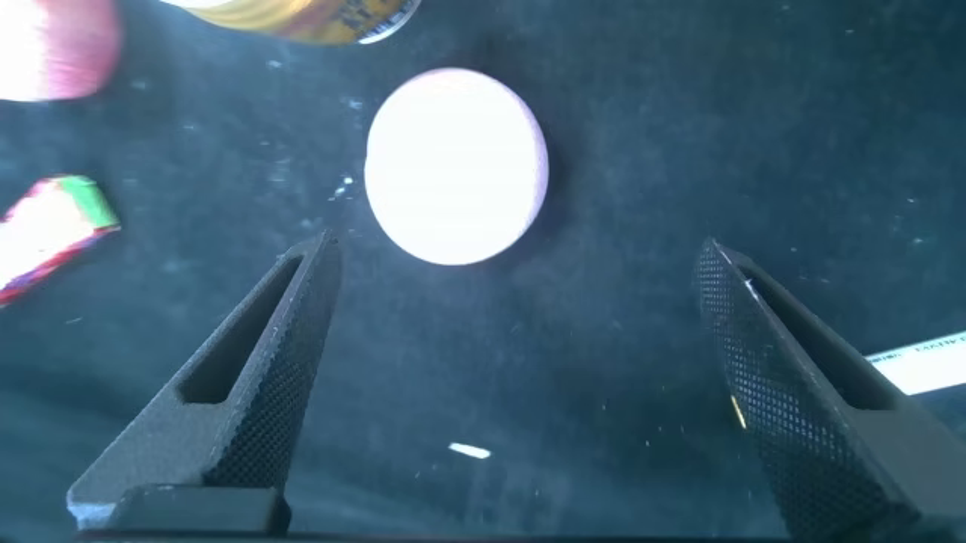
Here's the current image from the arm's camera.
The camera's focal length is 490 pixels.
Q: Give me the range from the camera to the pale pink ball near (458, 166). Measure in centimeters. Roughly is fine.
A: 16cm
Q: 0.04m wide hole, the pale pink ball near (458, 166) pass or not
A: no
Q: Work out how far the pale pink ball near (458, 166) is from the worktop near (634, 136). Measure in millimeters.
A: 72mm
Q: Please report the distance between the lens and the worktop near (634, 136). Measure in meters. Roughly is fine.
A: 0.19m
